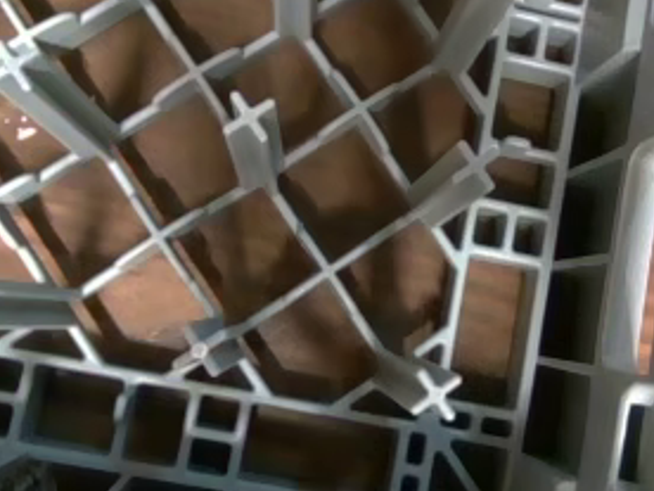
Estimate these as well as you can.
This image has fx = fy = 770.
Could you tell me how far apart the spot at pixel <643, 143> and the spot at pixel <328, 1> really are?

Around 11.6 centimetres.

How far is the spot at pixel <648, 200> from where the picture was taken?

Around 20.5 centimetres.

Compute the depth of the spot at pixel <212, 257> in camera coordinates.

Around 26.0 centimetres.

Give an estimate of the distance between the spot at pixel <212, 257> and the spot at pixel <354, 221>.

Around 4.9 centimetres.

